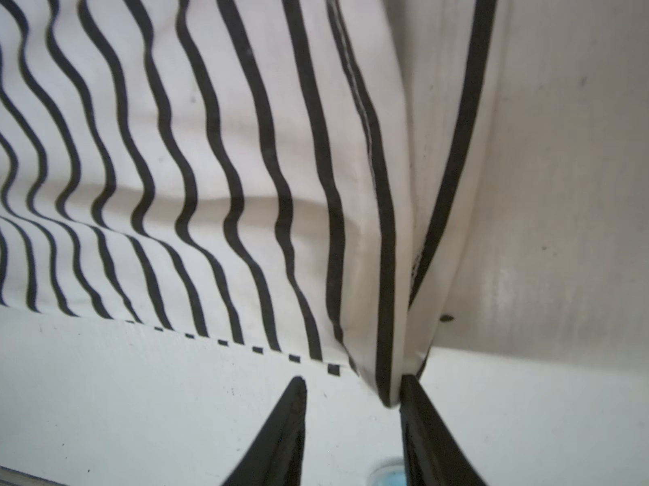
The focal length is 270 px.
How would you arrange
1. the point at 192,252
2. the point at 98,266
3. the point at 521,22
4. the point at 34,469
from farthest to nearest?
the point at 34,469 > the point at 98,266 > the point at 192,252 > the point at 521,22

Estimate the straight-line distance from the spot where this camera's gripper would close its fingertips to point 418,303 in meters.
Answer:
0.038

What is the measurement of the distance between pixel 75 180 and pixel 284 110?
0.100 metres

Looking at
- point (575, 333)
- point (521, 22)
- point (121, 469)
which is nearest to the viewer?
point (521, 22)

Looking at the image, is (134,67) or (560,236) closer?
(560,236)

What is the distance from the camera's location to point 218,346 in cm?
14.2

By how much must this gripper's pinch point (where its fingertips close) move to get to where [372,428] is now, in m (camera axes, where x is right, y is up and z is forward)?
(0.015, -0.035, 0.035)

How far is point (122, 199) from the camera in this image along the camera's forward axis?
0.121 meters

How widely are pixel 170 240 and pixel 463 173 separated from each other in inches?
4.53

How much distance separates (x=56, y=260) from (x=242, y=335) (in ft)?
0.334

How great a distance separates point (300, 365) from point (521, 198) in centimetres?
11.0

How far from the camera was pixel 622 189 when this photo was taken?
0.222 feet

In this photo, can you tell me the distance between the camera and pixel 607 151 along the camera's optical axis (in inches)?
2.60

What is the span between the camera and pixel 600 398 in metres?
0.090

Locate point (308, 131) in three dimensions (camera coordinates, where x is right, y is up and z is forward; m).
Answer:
(-0.004, 0.033, 0.086)

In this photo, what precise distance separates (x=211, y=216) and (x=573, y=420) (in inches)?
6.17

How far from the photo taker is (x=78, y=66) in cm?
10.7

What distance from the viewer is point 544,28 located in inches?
2.45

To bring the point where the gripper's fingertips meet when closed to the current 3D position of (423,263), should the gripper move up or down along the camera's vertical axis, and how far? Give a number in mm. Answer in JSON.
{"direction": "up", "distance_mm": 42}

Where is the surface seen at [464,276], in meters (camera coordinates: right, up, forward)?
(0.049, -0.011, 0.091)

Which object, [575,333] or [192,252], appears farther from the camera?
[192,252]

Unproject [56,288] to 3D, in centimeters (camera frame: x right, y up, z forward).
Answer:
(-14.1, -2.2, 16.1)

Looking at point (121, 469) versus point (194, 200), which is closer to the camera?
point (194, 200)

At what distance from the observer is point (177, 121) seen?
10.1 centimetres

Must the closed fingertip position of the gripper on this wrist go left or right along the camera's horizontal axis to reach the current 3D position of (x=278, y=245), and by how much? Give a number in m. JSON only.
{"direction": "left", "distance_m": 0.025}

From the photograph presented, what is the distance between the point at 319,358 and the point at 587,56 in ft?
0.425

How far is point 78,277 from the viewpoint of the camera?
5.94 inches
